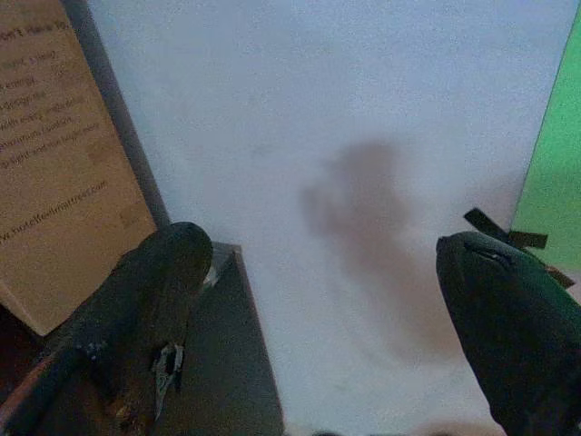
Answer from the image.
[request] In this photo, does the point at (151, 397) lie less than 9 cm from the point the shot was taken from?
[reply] Yes.
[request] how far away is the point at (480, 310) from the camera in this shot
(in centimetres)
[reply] About 8.0 cm.
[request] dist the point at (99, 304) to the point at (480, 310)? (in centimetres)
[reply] I get 7.7 cm.
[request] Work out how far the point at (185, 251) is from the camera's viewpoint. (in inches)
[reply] The point at (185, 251) sits about 3.4 in away.
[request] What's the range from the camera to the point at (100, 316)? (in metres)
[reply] The depth is 0.061 m.
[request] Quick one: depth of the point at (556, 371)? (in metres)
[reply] The camera is 0.061 m from the point at (556, 371).
